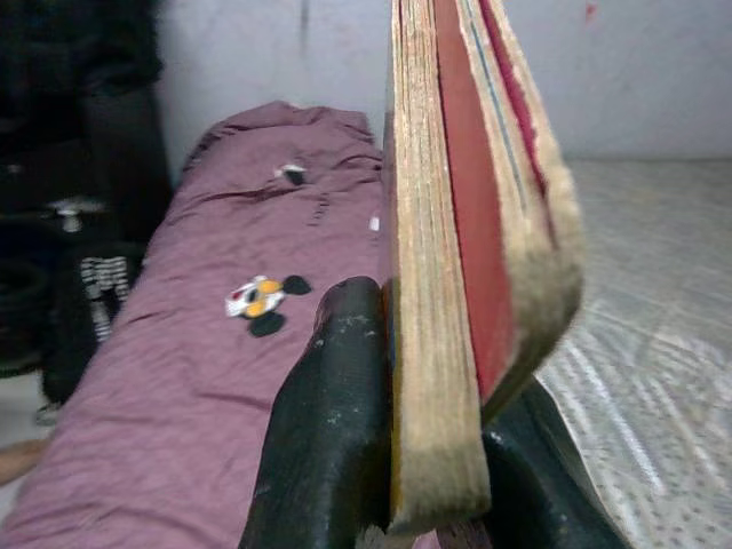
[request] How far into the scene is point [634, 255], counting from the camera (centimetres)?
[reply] 87.9 centimetres
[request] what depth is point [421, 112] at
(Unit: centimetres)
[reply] 9.0 centimetres
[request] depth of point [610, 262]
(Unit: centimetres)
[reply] 85.5 centimetres
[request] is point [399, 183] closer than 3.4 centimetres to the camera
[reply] no
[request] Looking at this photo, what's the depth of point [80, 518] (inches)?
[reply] 16.6 inches
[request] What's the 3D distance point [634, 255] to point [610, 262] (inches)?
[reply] 2.5 inches
